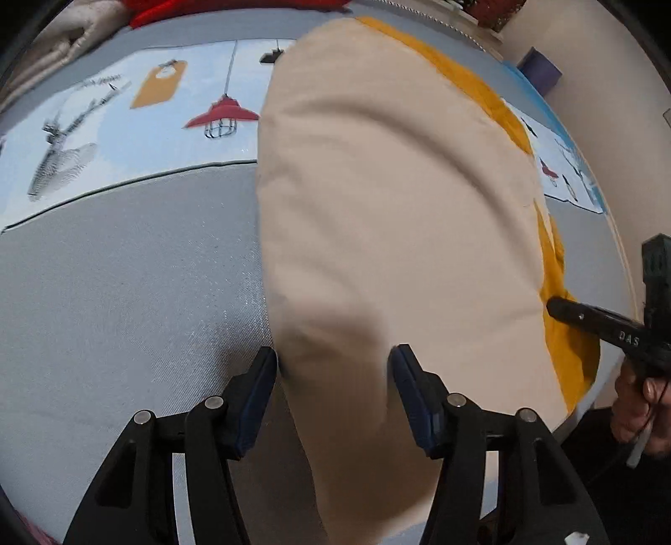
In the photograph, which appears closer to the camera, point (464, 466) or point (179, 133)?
point (464, 466)

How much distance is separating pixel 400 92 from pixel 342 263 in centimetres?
19.0

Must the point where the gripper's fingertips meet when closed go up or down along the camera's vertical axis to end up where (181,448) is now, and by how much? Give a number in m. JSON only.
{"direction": "down", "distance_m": 0.019}

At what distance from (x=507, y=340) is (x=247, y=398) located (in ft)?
0.687

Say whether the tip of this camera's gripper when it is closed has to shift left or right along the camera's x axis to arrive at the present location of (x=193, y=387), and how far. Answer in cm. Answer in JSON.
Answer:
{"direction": "left", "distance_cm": 9.7}

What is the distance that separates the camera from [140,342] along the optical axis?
5.66 inches

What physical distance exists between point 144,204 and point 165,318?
0.328ft

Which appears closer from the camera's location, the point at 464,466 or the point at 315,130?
the point at 464,466

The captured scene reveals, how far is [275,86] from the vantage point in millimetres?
189

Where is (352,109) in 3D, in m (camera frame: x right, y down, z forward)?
(0.016, -0.154, 0.189)

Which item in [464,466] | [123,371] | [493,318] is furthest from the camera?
[493,318]

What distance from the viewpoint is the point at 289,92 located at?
18.6 centimetres

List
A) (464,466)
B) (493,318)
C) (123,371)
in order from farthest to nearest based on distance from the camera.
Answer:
(493,318) → (123,371) → (464,466)

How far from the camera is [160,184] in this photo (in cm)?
17.3

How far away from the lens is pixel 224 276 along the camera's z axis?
0.566ft

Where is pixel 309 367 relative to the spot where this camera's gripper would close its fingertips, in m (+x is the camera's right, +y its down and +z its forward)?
(-0.014, 0.011, 0.008)

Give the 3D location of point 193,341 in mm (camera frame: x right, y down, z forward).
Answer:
(-97, 39, 156)

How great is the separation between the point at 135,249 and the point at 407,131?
251 mm

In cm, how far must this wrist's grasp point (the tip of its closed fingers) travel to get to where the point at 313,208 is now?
8.8

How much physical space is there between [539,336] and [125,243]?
1.274ft

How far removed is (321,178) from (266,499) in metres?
0.235

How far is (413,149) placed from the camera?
200 mm

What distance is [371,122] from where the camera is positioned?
0.635ft

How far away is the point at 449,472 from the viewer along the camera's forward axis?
4.6cm

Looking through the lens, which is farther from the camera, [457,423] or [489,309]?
[489,309]

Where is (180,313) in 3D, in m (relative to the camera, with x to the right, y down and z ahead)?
(-0.108, 0.021, 0.157)

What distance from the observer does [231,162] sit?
0.195 metres
